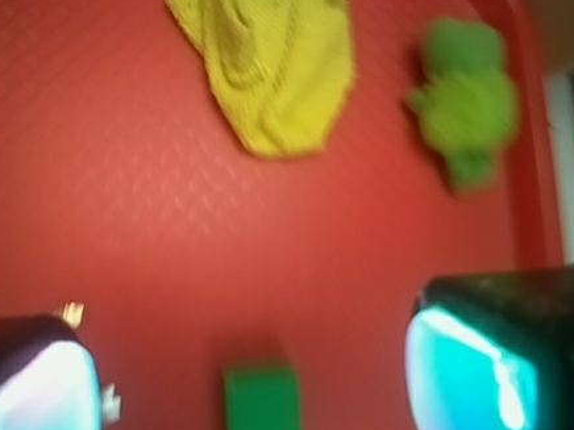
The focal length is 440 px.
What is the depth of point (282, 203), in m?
0.192
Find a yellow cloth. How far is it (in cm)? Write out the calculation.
Position in the image: (260, 0)
Endpoints: (176, 17), (347, 8)
Size in pixels = sqrt((347 - 176)^2 + (17 - 8)^2) = 171 px
Physical size ≈ 7.7 cm
Distance from the camera = focal length * physical size / size in pixels = 440 * 7.7 / 171 = 19.8 cm
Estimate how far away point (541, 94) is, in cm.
20.4
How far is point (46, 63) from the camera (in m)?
0.180
